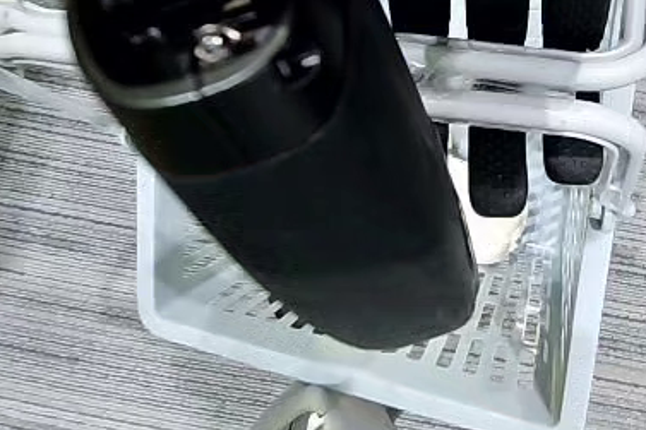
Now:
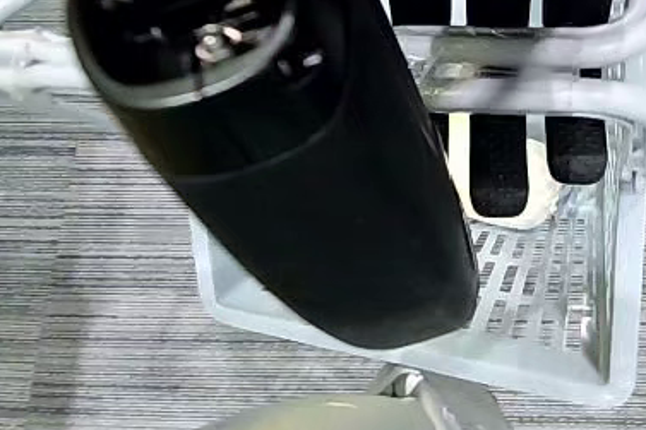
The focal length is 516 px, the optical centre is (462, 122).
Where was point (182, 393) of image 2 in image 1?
[81, 366]
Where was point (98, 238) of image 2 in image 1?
[16, 186]
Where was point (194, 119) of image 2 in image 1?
on the gripper
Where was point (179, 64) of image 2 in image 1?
on the gripper
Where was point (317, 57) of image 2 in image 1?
on the gripper
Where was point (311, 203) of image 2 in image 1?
on the gripper
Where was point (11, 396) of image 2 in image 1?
out of view
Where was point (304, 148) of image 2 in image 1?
on the gripper
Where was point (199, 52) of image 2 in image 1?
on the gripper
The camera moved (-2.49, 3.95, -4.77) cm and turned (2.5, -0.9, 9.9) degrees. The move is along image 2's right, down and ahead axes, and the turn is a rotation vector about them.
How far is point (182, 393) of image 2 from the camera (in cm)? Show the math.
Match in image 1: (81, 366)
Lens distortion: small
With the camera's turn undone = (81, 366) rotated by (-2.5, 0.9, -9.9) degrees = (134, 454)
Shift in y = 454 - 393 = 61 px
Pixels from centre = 454 - 122 = 332 px
Depth = (focal length * move down - pixels from centre * move ahead) / shift = (516 * 3.95 - 332 * (-4.77)) / 61 = (2038.2 - (-1583.64)) / 61 = 3621.84 / 61 = 59.4 cm
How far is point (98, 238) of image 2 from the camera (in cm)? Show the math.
Match in image 1: (16, 186)
Lens distortion: small
With the camera's turn undone = (16, 186) rotated by (-2.5, 0.9, -9.9) degrees = (45, 283)
Shift in x = 45 - 98 = -53 px
Pixels from centre = 45 - 462 = -417 px
Depth = (focal length * move right - pixels from centre * move ahead) / shift = (516 * (-2.49) - (-417) * (-4.77)) / (-53) = (-1284.84 - 1989.09) / (-53) = -3273.93 / (-53) = 61.8 cm
